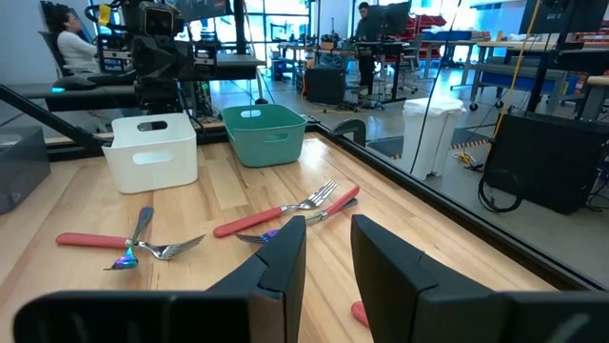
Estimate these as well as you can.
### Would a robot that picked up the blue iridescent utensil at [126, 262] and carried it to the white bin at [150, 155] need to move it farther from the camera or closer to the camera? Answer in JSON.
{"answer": "farther"}

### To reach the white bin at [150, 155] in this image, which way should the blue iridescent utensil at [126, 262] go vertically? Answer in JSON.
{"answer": "up"}

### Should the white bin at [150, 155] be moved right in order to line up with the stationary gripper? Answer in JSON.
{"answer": true}

